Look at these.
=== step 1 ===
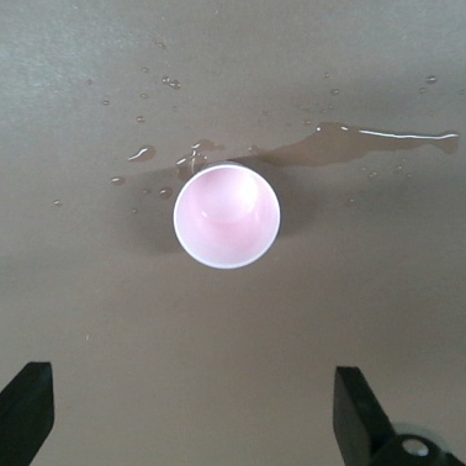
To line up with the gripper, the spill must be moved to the left in this image.
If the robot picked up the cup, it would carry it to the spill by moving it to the right in the frame.
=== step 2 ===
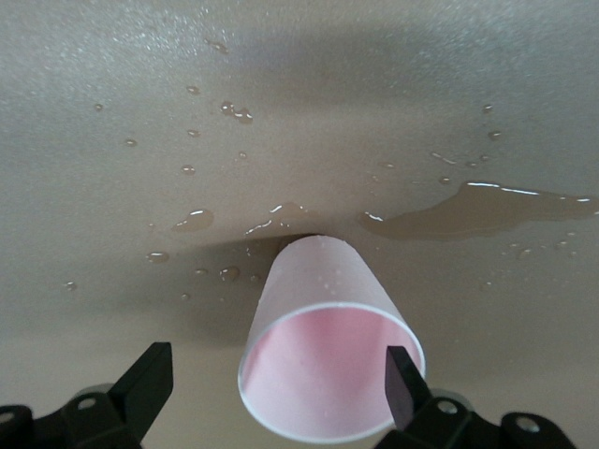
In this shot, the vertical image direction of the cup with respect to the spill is down.
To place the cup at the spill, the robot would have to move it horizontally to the right in the image.
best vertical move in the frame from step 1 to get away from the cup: down
